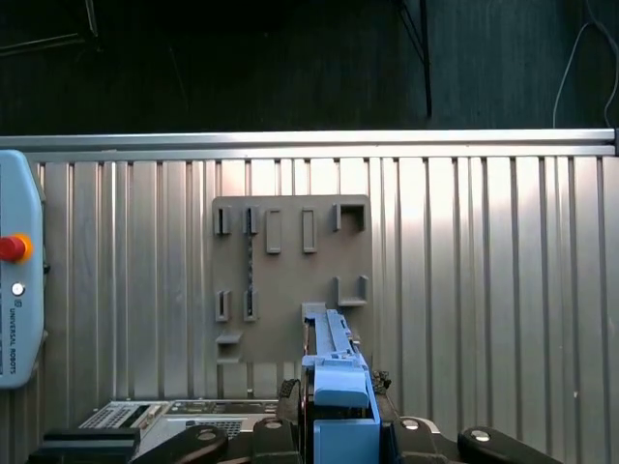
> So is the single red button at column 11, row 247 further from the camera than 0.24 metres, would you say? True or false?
true
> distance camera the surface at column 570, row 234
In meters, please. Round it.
0.51 metres
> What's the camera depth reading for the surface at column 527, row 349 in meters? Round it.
0.51 metres
